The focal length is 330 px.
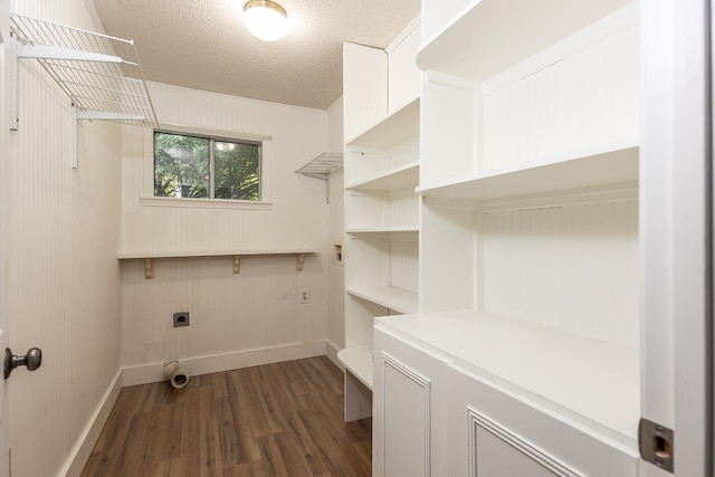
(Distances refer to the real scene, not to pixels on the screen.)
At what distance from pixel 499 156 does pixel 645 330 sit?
1007 mm

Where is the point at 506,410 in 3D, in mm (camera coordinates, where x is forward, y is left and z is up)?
(720, -322, -372)

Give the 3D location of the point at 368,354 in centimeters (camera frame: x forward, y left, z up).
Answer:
(211, -7, -74)

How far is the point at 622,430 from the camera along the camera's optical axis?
54 cm

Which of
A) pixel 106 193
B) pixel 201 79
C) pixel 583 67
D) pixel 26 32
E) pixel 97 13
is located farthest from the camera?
pixel 201 79

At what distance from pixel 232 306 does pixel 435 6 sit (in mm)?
2673

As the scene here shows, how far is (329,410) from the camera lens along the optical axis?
2262mm

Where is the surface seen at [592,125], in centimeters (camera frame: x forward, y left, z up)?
(101, -71, 34)

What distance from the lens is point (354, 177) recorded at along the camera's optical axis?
221cm

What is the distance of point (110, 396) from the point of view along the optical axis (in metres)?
2.25

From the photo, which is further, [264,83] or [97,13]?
[264,83]

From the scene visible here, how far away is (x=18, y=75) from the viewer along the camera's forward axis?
110cm

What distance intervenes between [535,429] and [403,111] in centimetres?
138

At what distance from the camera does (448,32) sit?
1.09 meters

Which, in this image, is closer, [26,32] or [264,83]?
[26,32]

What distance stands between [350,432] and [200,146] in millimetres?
2591

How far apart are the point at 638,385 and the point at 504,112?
1.00 m

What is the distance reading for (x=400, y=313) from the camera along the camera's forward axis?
69.4 inches

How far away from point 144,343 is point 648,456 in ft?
10.3

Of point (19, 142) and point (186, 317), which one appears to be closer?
point (19, 142)

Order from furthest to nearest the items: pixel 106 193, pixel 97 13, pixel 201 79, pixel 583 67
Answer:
pixel 201 79, pixel 106 193, pixel 97 13, pixel 583 67

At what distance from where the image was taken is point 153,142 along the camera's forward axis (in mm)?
2770

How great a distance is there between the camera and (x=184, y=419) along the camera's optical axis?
215cm
